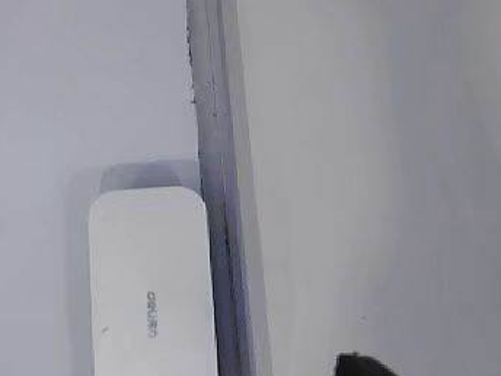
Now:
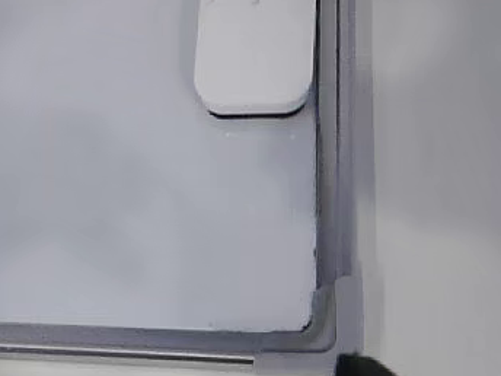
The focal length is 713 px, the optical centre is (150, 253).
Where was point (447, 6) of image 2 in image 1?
[332, 291]
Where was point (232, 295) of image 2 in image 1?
out of view
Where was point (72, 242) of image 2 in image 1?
out of view
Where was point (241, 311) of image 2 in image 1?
out of view
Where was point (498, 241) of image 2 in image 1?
out of view
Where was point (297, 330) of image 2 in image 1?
out of view
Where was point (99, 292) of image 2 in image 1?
out of view
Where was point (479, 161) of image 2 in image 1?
out of view
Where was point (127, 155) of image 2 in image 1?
out of view
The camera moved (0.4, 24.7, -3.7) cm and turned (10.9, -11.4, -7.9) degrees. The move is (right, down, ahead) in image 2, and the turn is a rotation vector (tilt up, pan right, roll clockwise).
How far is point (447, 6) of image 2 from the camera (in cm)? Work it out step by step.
Same point in image 1: (332, 291)
Lens distortion: small
Corrected for the turn = (332, 291) rotated by (-10.9, 11.4, 7.9) degrees = (485, 477)
Parallax in y = 477 - 6 = 471 px
Pixels from centre = 477 - 253 = 224 px
Depth = (focal length * move down - pixels from centre * move ahead) / parallax = (713 * 24.7 - 224 * (-3.7)) / 471 = (17611.1 - (-828.8)) / 471 = 18439.9 / 471 = 39.2 cm
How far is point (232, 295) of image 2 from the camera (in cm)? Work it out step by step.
Same point in image 1: out of view, so can't triangulate
Depth by eye ≈ 35.6 cm
